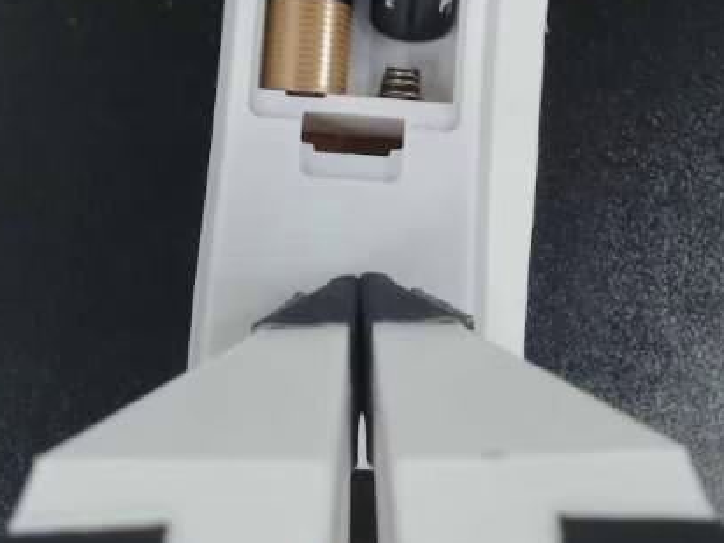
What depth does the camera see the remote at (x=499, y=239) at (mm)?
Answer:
~178mm
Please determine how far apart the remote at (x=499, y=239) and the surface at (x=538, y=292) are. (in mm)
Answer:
~16mm
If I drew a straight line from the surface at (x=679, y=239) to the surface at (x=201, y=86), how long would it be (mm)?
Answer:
~85mm
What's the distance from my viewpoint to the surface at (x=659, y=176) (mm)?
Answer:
~190mm
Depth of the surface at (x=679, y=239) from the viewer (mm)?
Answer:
~190mm
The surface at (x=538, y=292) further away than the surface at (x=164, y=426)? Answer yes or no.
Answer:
yes
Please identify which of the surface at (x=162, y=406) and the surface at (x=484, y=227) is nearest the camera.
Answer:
the surface at (x=162, y=406)
